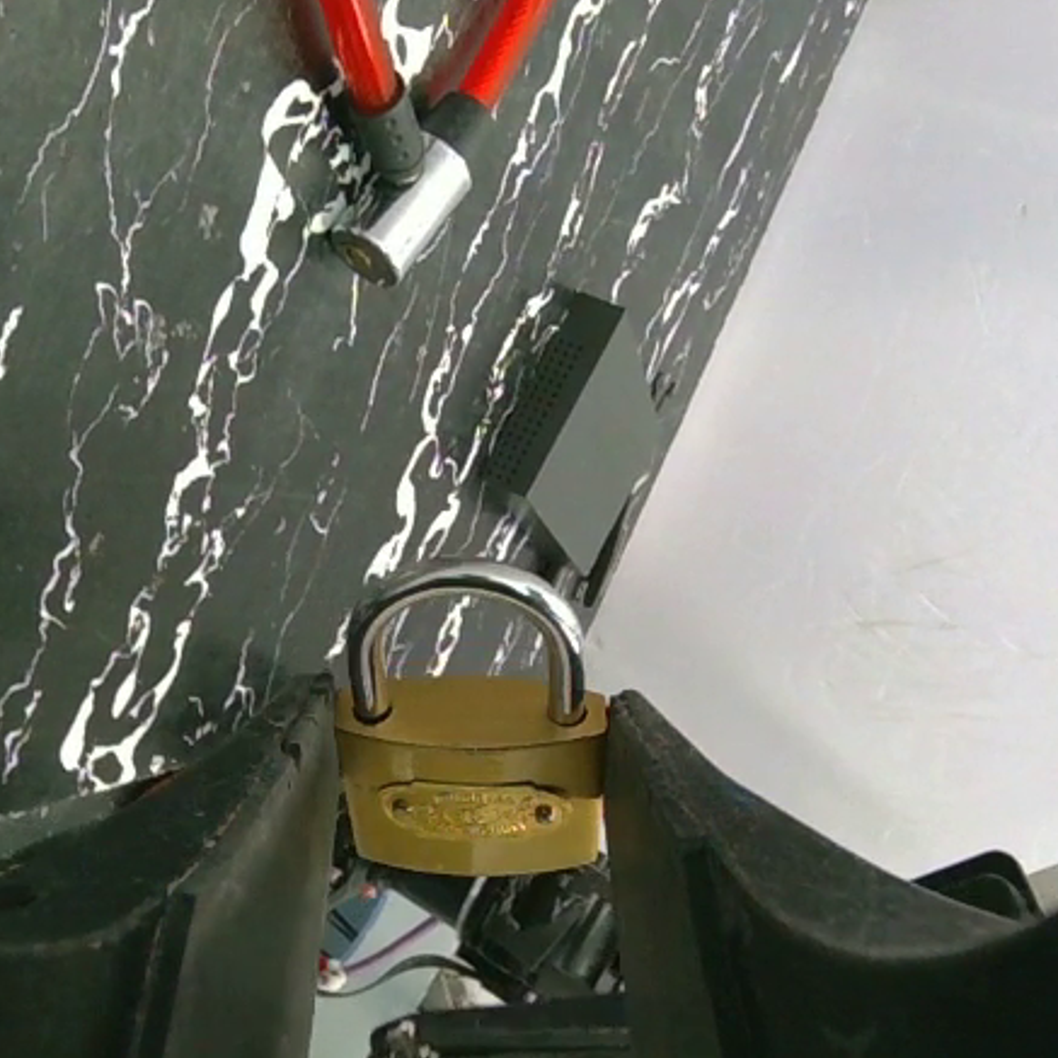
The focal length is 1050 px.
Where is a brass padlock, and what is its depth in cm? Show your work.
Position in the image: (470, 751)
Opposite edges: (470, 562), (470, 875)
Size in pixels = 875 - 562 = 313 px
Real size ≈ 3.9 cm
Distance = focal length × real size / size in pixels = 1050 × 3.9 / 313 = 13.1 cm
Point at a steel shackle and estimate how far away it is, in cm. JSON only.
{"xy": [441, 579], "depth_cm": 13.2}
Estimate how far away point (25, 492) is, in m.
0.248
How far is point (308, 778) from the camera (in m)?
0.116
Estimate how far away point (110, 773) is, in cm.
32.9
